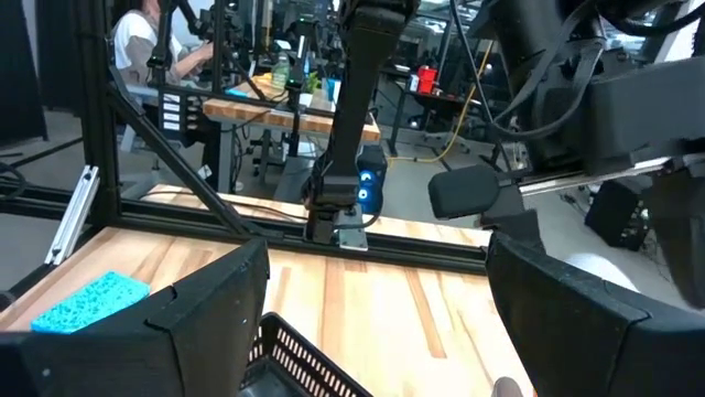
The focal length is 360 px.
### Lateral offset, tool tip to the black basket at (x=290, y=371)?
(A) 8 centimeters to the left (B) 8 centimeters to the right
A

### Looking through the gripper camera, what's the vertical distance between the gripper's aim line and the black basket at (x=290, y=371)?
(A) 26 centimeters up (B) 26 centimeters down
B

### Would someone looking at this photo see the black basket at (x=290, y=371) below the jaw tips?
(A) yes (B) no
A

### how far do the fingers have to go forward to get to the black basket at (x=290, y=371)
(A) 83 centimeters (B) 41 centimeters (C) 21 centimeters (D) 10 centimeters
C

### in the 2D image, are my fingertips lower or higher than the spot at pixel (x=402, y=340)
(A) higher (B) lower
A

